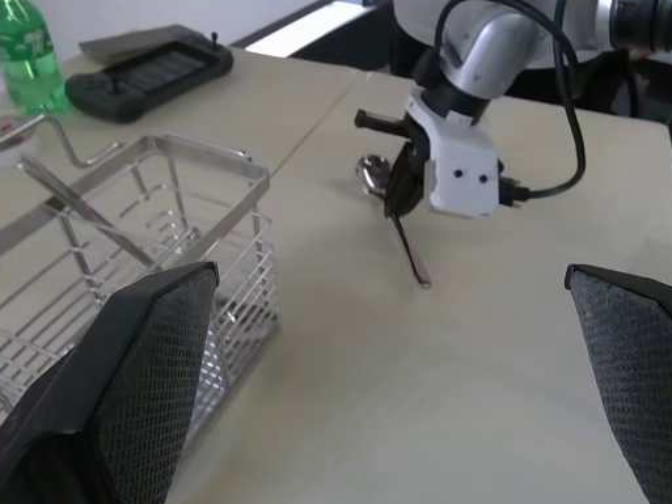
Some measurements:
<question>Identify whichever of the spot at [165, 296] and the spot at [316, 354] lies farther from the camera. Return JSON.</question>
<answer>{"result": "spot at [316, 354]"}</answer>
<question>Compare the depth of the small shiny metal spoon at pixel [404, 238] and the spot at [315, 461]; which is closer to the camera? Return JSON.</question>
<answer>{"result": "spot at [315, 461]"}</answer>
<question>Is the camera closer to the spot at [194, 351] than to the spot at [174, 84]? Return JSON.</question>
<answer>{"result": true}</answer>
